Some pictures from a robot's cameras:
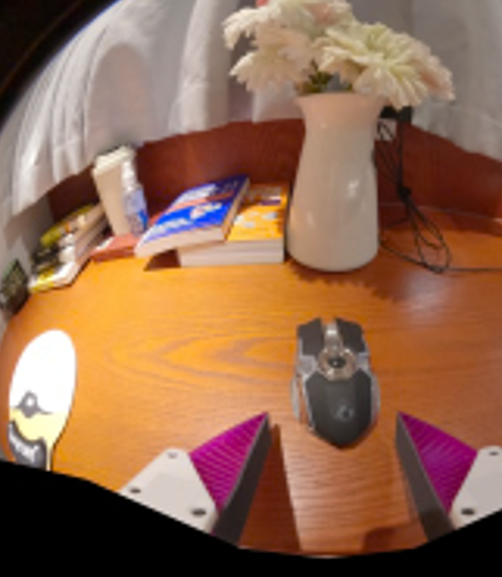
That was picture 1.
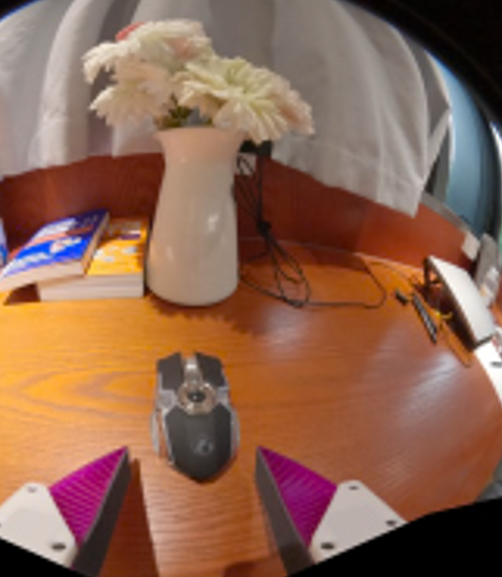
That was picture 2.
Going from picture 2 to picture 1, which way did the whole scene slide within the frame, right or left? Right.
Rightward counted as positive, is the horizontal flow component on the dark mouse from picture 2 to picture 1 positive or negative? Positive.
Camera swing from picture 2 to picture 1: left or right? Left.
